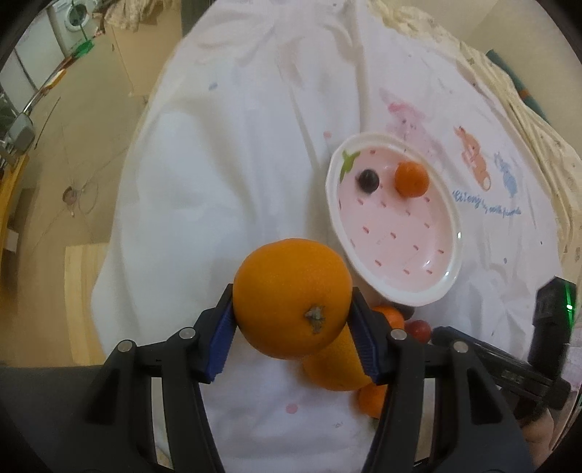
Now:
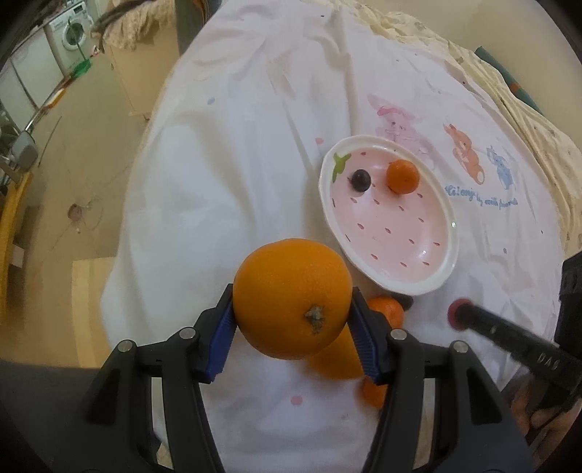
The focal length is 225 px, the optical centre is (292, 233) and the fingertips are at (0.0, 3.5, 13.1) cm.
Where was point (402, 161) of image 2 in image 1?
[412, 163]
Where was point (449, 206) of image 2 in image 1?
[455, 212]
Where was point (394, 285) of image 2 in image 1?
[396, 295]
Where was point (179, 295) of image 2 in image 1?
[173, 295]
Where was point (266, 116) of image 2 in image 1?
[272, 105]
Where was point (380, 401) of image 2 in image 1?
[378, 403]
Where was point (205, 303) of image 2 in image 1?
[200, 304]
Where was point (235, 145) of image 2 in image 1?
[238, 135]
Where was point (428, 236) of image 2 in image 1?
[433, 243]
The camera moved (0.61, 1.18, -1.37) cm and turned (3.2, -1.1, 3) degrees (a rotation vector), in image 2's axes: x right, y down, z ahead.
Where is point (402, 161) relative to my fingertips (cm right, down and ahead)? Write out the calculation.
Same point in image 1: (412, 163)
Lens distortion: too large to triangulate
Depth ~ 24.1 cm
Right of the camera ~ 13.5 cm
Down from the camera ~ -8.8 cm
From the fingertips = (right, down, depth) - fingertips = (13.5, -8.8, 24.1) - (0.0, 3.5, 13.1) = (13.5, -12.3, 11.0) cm
Between the fingers? no
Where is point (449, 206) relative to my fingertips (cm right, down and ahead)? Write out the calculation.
Same point in image 1: (455, 212)
Lens distortion: too large to triangulate
Depth ~ 24.9 cm
Right of the camera ~ 21.3 cm
Down from the camera ~ -3.8 cm
From the fingertips = (right, down, depth) - fingertips = (21.3, -3.8, 24.9) - (0.0, 3.5, 13.1) = (21.3, -7.3, 11.8) cm
Between the fingers? no
